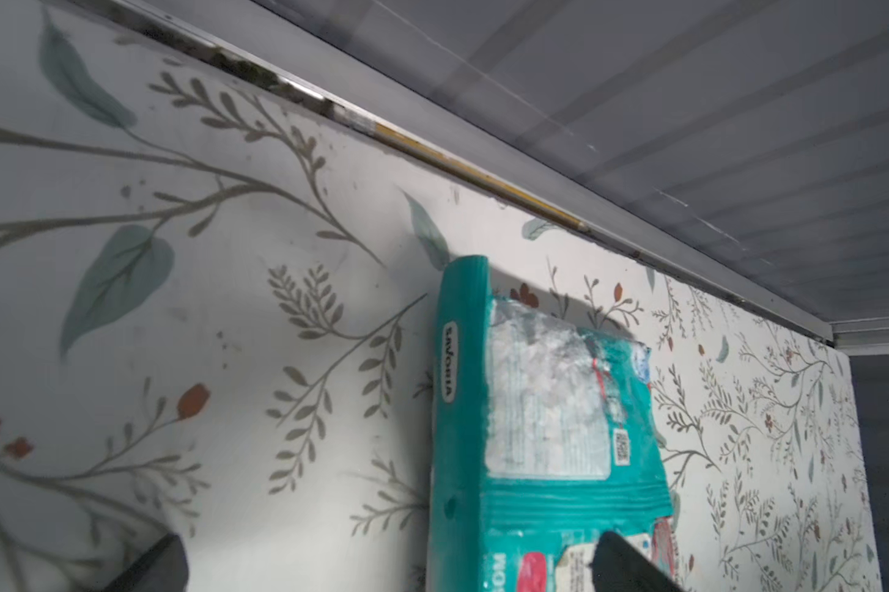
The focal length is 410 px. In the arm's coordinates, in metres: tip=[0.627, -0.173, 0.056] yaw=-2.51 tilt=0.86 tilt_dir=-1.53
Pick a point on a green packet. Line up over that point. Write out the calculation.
Green packet: at (549, 473)
Spot straight below the gripper: (325, 530)
Offset right in the picture ≈ 0.062 m
Offset up in the picture ≈ 0.013 m
Picture right, in the arm's axes = (cos(yaw), sin(yaw)) = (cos(-2.51), sin(-2.51)) = (-0.807, -0.590)
Picture up, in the arm's axes = (-sin(yaw), cos(yaw)) = (0.590, -0.807)
Move = offset right × picture right + offset up × picture up = 0.062 × (-0.807, -0.590) + 0.013 × (0.590, -0.807) = (-0.042, -0.047) m
Goal = tip + move = (0.627, -0.173) + (-0.042, -0.047) = (0.585, -0.220) m
Distance to move = √((-0.042)² + (-0.047)²) = 0.063 m
Already lined up (within 0.02 m)? 0.063 ≥ 0.02, so no
